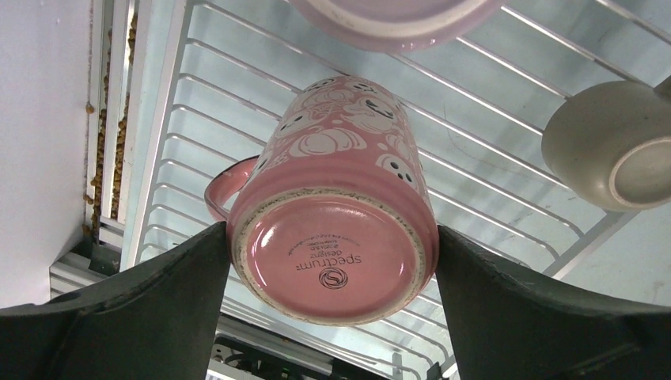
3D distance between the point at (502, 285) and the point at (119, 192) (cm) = 39.8
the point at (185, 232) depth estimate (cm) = 35.4
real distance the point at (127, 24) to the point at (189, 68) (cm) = 7.7
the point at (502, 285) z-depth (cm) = 7.8
